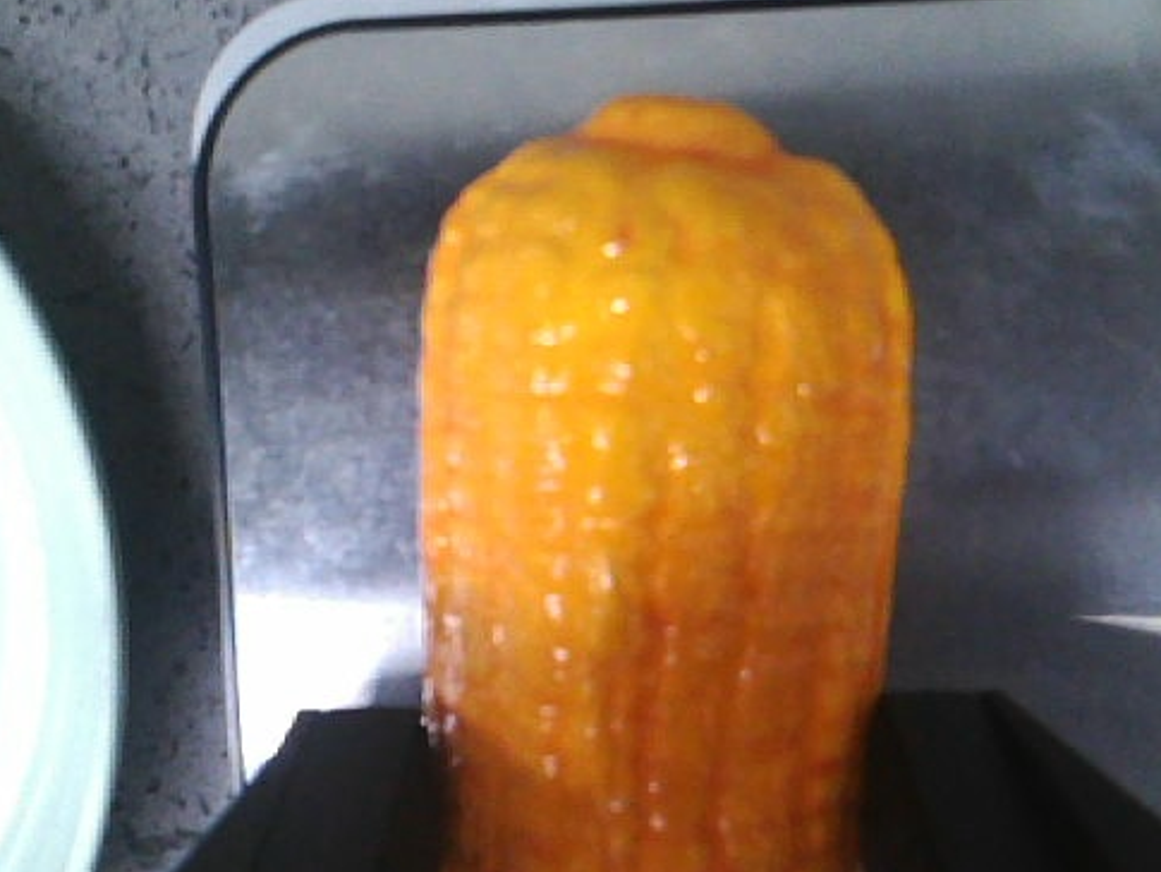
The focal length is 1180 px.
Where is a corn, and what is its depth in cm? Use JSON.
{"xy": [669, 317], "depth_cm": 9.4}
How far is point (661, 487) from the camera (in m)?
0.095
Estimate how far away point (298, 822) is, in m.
0.089
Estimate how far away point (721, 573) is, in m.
0.098
